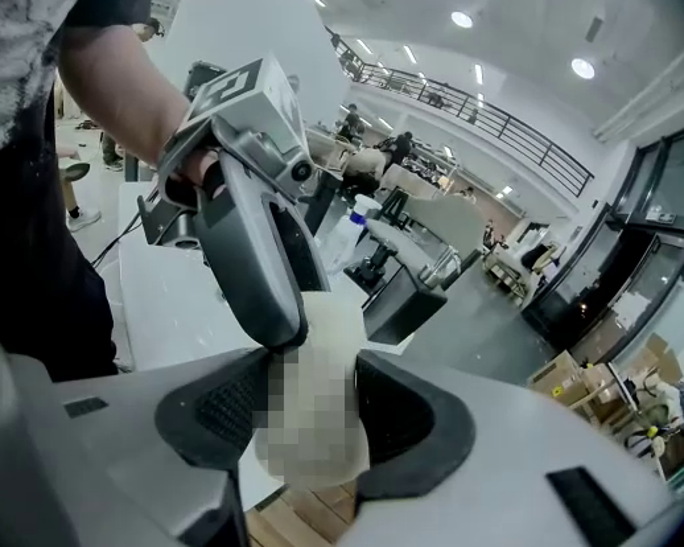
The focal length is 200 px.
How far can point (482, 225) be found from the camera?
0.917m

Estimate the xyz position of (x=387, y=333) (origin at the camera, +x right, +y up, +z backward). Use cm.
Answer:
(7.7, -10.1, -33.5)

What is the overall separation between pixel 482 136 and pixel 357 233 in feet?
19.778

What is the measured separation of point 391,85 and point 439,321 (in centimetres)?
712.2

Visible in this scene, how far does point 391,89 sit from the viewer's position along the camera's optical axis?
15.975 ft

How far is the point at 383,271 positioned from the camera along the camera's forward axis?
13.63 inches

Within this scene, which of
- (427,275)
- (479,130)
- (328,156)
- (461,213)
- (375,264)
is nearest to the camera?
(427,275)

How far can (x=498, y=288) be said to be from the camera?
3.365m

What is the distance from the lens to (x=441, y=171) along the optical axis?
4.874m

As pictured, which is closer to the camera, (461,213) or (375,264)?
(375,264)

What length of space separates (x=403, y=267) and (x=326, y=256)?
15.2cm

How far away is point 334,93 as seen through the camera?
392.3 centimetres

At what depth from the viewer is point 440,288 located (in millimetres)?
300

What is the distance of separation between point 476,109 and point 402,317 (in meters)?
6.870

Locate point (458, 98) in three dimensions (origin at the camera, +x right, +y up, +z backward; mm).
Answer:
(3462, 4711, -4076)

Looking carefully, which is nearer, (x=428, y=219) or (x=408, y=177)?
(x=428, y=219)

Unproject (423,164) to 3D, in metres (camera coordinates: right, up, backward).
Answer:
(2.395, 3.033, -5.130)

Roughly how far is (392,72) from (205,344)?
7779 mm

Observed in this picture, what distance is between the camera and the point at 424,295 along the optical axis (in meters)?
0.281

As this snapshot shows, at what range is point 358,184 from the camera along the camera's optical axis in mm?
2507

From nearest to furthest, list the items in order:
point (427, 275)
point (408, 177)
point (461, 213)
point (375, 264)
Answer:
point (427, 275)
point (375, 264)
point (461, 213)
point (408, 177)

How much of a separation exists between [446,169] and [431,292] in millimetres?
5999
